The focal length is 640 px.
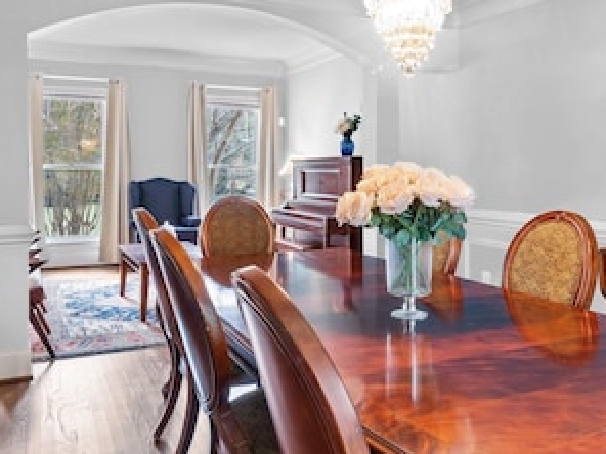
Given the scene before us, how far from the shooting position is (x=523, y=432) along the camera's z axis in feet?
3.61

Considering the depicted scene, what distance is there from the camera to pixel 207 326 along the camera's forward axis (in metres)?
1.69

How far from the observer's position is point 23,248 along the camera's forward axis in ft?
12.5

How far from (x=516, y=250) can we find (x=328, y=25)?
2589 mm

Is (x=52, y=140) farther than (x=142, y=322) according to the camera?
Yes

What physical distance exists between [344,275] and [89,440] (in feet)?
4.60

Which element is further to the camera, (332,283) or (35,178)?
(35,178)

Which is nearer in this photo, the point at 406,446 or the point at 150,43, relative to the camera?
the point at 406,446

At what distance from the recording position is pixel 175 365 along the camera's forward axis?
2.86 m

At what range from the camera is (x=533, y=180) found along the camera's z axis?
13.8 feet

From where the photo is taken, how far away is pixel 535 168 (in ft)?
13.8

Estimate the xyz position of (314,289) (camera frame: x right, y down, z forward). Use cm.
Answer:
(5, 23, 240)

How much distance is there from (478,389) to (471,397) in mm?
51

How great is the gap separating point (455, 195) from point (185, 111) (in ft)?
21.7

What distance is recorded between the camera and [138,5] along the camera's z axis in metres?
4.01

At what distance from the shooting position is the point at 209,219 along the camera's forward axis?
11.4 feet

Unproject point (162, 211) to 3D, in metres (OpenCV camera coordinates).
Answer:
(-1.56, -0.18, 7.34)

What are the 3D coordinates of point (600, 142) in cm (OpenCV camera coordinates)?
(177, -50, 371)

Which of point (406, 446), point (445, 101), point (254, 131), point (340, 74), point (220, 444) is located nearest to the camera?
point (406, 446)

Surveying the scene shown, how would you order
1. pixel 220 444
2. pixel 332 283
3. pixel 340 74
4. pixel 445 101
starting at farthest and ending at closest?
pixel 340 74 > pixel 445 101 > pixel 332 283 > pixel 220 444

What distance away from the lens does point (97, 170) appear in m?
7.88

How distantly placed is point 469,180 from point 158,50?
4.57 meters

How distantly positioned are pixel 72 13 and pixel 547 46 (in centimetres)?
296
